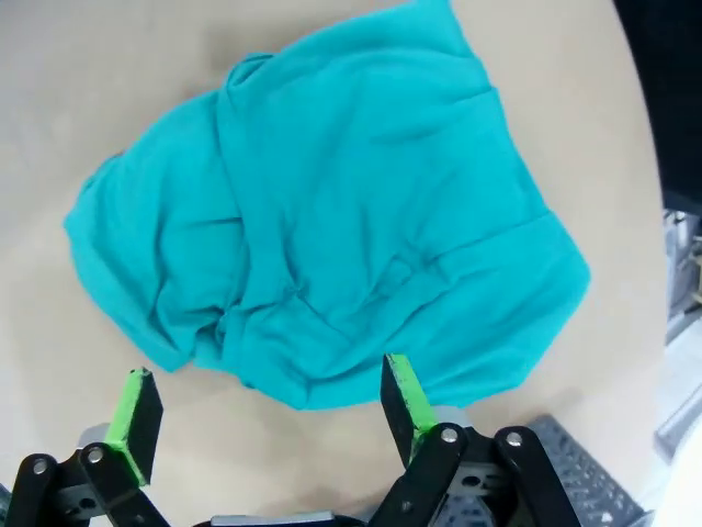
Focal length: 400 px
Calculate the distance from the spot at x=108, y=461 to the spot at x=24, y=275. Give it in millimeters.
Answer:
Around 158 millimetres.
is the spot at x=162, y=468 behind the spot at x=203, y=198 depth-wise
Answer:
yes
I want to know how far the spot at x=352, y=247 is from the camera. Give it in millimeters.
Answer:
Estimated at 175 millimetres.
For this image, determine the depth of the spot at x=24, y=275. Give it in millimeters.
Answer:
Depth: 170 millimetres.
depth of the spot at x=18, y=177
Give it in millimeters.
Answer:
It's roughly 152 millimetres from the lens.
